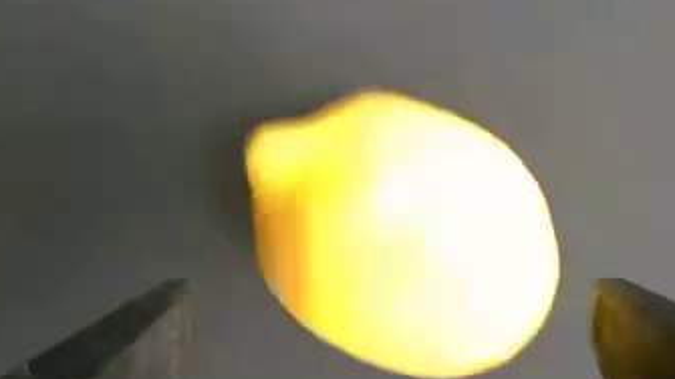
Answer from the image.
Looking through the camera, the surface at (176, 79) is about 14.5 cm away.
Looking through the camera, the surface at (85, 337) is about 7.8 cm away.
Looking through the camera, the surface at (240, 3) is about 14.6 cm away.
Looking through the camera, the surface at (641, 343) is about 8.6 cm away.
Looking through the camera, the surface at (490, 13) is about 16.3 cm away.
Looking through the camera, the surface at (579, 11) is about 17.0 cm away.
